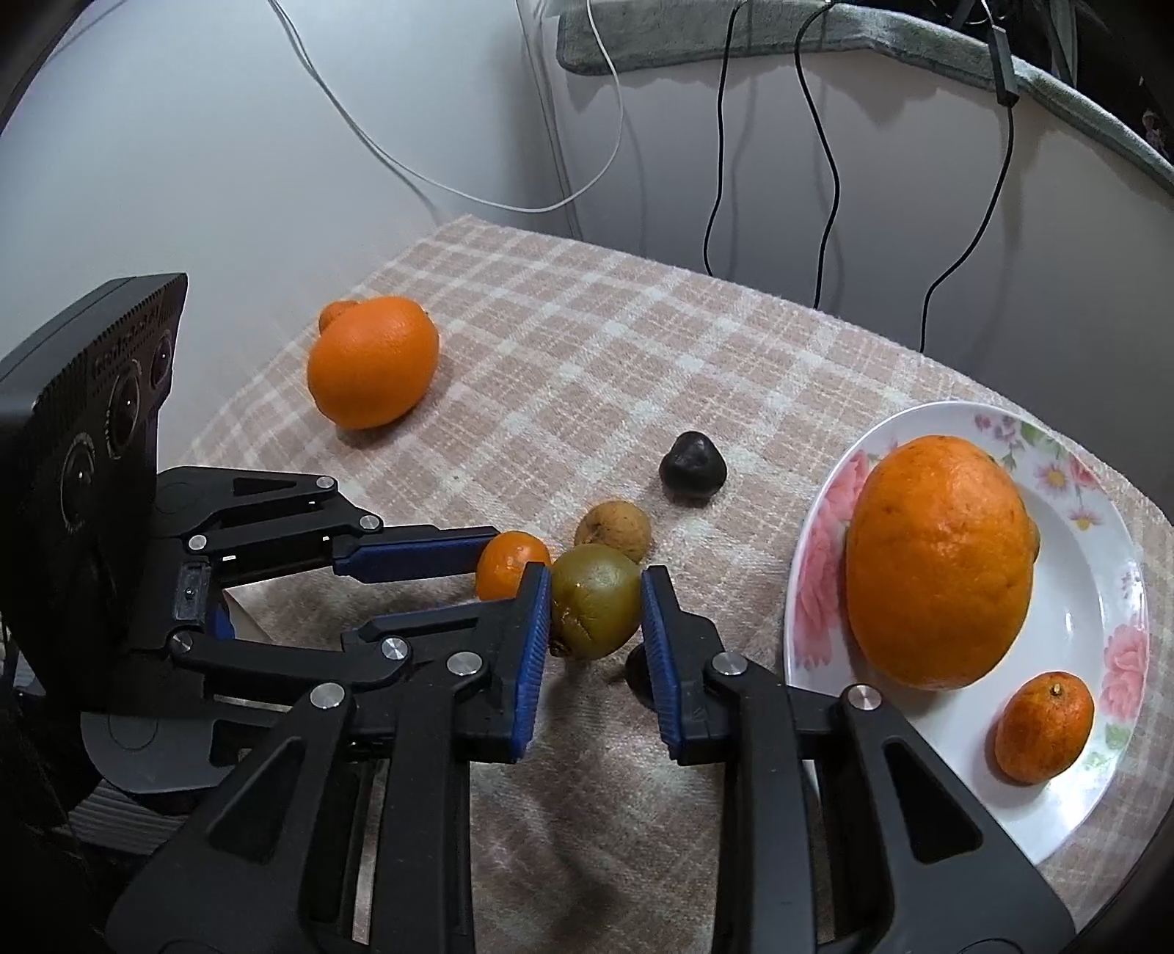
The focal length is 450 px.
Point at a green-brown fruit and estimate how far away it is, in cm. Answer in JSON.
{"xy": [593, 577], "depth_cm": 12.1}
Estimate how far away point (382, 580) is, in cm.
13.7
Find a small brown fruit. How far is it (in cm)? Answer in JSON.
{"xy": [617, 525], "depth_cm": 15.0}
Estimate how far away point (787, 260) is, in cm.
39.2
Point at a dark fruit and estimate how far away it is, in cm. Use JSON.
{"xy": [695, 472], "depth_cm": 16.3}
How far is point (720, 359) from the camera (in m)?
0.22
